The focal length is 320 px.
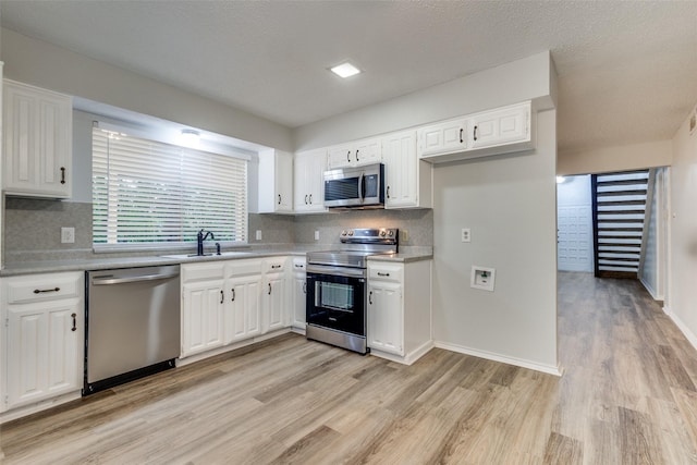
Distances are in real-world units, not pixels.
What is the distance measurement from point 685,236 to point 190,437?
5.50m

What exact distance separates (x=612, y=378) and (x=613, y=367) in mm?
288

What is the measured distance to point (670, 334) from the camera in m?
3.80

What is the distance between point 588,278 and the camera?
8.23 metres

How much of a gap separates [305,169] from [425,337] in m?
2.45

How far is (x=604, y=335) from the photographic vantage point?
3.75 m

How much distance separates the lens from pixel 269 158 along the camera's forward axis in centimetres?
412

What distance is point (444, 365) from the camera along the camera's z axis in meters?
2.91

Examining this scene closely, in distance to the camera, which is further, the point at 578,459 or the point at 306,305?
the point at 306,305

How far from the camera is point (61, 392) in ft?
7.22

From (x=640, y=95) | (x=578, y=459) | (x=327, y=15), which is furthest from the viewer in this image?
(x=640, y=95)

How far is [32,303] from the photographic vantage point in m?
2.10

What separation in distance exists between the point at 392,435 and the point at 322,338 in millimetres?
1607

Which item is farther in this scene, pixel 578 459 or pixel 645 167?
pixel 645 167

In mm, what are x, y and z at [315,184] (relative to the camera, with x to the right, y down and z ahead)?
(-415, -599, 4055)

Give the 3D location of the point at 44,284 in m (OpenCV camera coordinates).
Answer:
(-2.01, 0.34, 2.14)

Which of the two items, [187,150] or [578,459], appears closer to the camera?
[578,459]

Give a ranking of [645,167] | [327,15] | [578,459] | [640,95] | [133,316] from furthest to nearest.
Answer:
[645,167], [640,95], [133,316], [327,15], [578,459]

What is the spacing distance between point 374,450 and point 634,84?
382cm

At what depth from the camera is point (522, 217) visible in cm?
286

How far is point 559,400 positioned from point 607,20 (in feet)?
8.42

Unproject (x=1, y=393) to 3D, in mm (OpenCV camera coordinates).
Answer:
(-2112, 982, 1976)

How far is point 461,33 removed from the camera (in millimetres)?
2246
